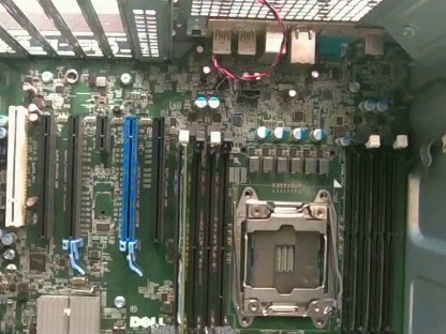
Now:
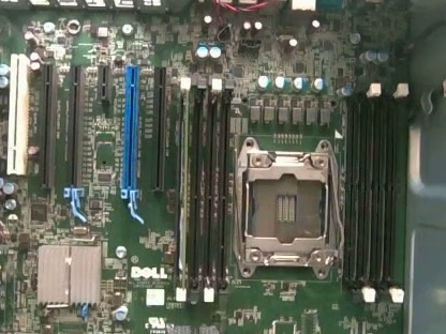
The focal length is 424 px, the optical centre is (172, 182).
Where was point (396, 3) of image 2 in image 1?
[395, 51]
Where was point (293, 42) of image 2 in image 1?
[292, 92]
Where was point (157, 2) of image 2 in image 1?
[155, 52]
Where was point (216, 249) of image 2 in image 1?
[214, 299]
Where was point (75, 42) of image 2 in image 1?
[73, 91]
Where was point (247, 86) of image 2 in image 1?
[246, 135]
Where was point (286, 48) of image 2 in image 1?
[285, 97]
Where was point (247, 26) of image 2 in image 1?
[246, 76]
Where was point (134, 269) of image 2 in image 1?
[133, 318]
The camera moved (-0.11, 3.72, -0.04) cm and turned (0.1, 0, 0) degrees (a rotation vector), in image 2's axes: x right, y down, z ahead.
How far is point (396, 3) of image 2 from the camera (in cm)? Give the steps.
Match in image 1: (395, 51)
Lens distortion: small
Without the rotation = (395, 51) rotated by (-0.1, 0, 0) degrees = (395, 52)
Disparity in y = 52 − 3 = 49 px
Pixels from centre = 52 − 182 = -130 px
Depth = (focal length × move down − pixels from centre × move ahead) ÷ disparity = (424 × 3.72 − (-130) × (-0.04)) ÷ 49 = (1577.28 − 5.2) ÷ 49 = 1572.08 ÷ 49 = 32.1 cm
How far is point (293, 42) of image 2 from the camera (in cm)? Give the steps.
Match in image 1: (292, 92)
Lens distortion: small
Without the rotation = (292, 92) rotated by (-0.1, 0, 0) degrees = (292, 93)
Disparity in y = 93 − 42 = 51 px
Pixels from centre = 93 − 182 = -89 px
Depth = (focal length × move down − pixels from centre × move ahead) ÷ disparity = (424 × 3.72 − (-89) × (-0.04)) ÷ 51 = (1577.28 − 3.56) ÷ 51 = 1573.72 ÷ 51 = 30.9 cm
